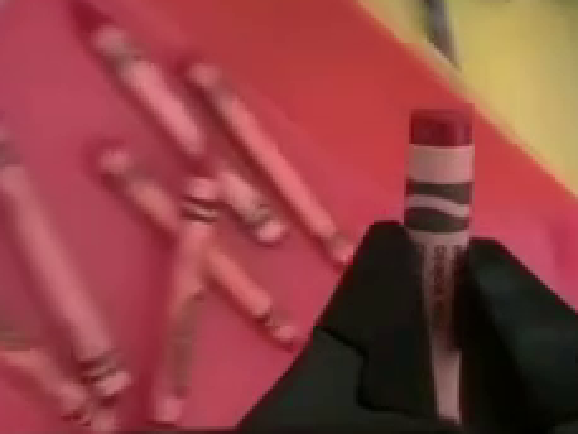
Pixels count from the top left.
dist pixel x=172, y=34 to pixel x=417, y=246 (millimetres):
157
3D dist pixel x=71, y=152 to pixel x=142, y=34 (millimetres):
39
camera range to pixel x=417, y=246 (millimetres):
99
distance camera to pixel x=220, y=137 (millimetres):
244
